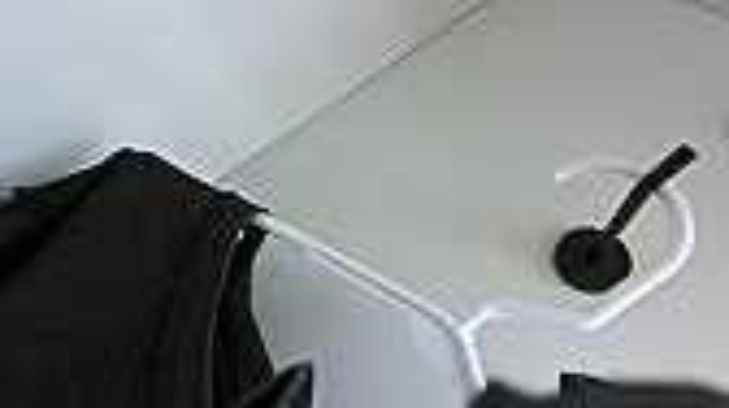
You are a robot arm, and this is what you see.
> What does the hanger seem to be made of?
Plastic, by the look of it
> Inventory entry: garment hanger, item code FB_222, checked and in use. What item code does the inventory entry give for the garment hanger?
The entry gives the item code FB_222.
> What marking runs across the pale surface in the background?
A thin, dark diagonal line
> Distance of the hook located at <609, 245> from the lens? [millimeters] A rough figure will do. Leave out the unit.
240
> Tell me: the spot at <232, 310> or the spot at <388, 201>, which is nearer the camera?
spot at <232, 310>
> In this picture, how far from the camera is the spot at <431, 245>? [millimeters] A rough figure will do. Leave out the unit.
308
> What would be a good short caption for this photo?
A dark garment on a white hanger, seen up close against a pale surface.
> How far is it from the spot at <388, 201> over to the hook located at <609, 245>? [millimeters] A rough figure will do. Leave out the unit.
164
